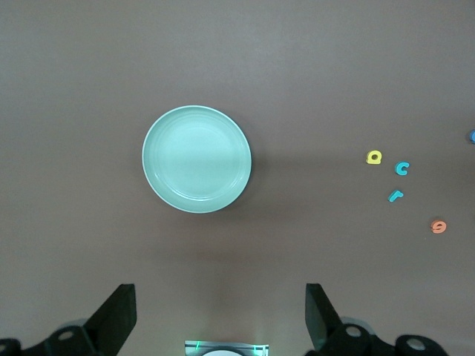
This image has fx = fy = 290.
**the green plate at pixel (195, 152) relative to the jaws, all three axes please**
Left: 7.2 centimetres; up: 8.3 centimetres; forward: 37.9 centimetres

